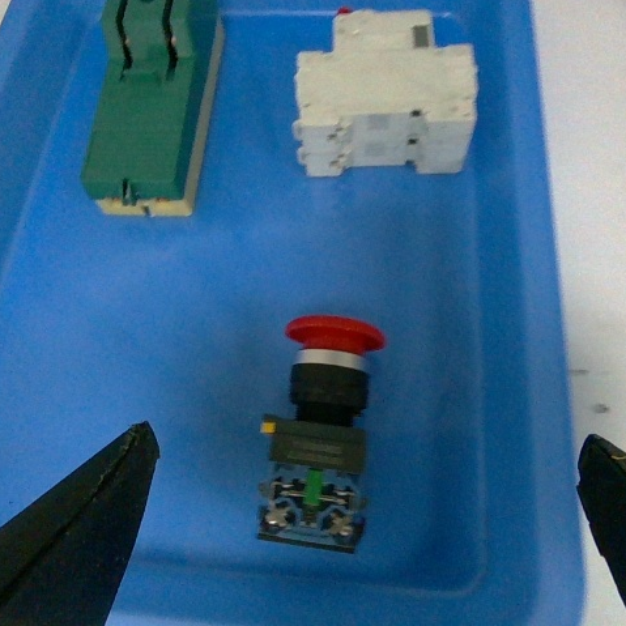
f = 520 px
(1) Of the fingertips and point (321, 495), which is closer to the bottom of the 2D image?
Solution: Point (321, 495).
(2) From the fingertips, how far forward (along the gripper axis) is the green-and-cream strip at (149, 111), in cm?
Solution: 17.2 cm.
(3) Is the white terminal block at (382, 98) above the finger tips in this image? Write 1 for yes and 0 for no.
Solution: 1.
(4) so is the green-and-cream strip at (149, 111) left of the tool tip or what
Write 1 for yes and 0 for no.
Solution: 1
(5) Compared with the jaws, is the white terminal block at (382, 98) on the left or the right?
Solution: Right.
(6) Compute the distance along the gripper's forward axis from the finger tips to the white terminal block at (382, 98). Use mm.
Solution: 160 mm.
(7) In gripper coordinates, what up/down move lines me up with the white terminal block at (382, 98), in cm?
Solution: 4.0 cm up.
